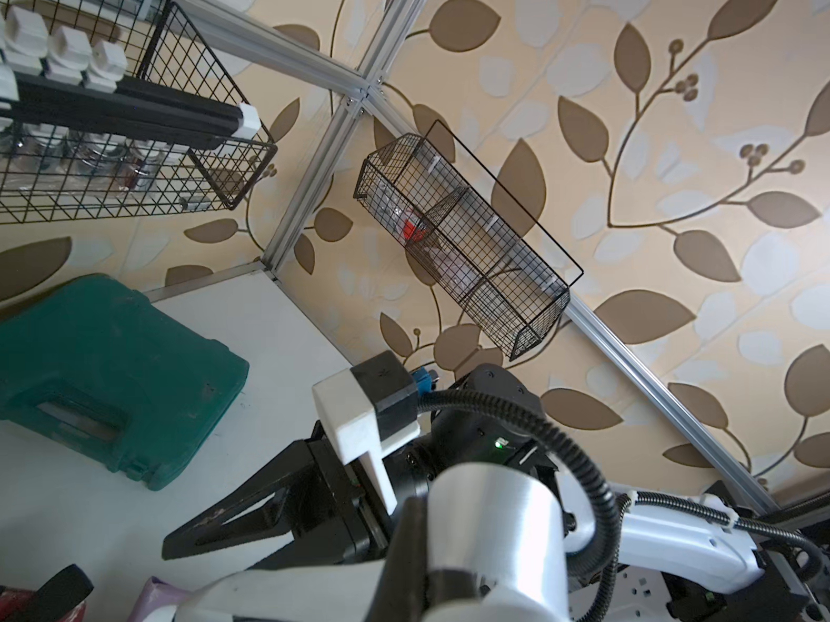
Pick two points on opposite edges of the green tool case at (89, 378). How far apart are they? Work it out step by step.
True span ≈ 20.0 cm
Endpoints: (60, 442), (130, 289)
Span in the image = sqrt((130 - 60)^2 + (442 - 289)^2) = 168 px
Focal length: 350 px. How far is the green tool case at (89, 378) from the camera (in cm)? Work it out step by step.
Distance from the camera = focal length * true span / span in the image = 350 * 20.0 / 168 = 41.7 cm
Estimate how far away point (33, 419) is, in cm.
37.4
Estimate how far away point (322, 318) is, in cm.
86.1
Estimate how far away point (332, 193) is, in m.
0.754
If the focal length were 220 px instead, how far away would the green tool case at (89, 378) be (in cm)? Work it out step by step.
Distance from the camera = focal length * true span / span in the image = 220 * 20.0 / 168 = 26.2 cm
